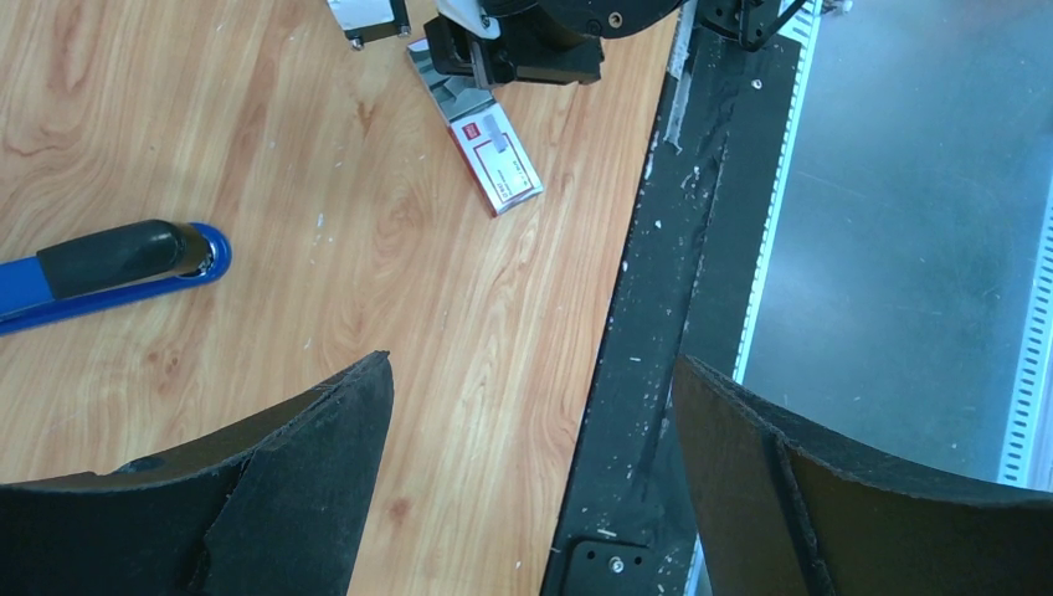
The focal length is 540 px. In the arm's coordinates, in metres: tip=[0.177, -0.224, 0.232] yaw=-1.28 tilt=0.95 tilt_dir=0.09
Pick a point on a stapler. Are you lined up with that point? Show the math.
Stapler: pixel (112, 267)
Going straight down, the gripper lands at: (440, 337)
Offset right in the image ≈ -0.166 m
Offset up in the image ≈ 0.034 m
Image right, in the arm's axes = (cos(yaw), sin(yaw)) = (cos(-1.28), sin(-1.28)) = (0.287, -0.958)
Image up, in the arm's axes = (-sin(yaw), cos(yaw)) = (0.958, 0.287)
Move = offset right × image right + offset up × image up = -0.166 × (0.287, -0.958) + 0.034 × (0.958, 0.287) = (-0.015, 0.169) m
Goal = tip + move = (0.177, -0.224) + (-0.015, 0.169) = (0.162, -0.055) m
Distance to move = √((-0.015)² + 0.169²) = 0.170 m
Lined up (within 0.02 m)? 0.170 ≥ 0.02, so no
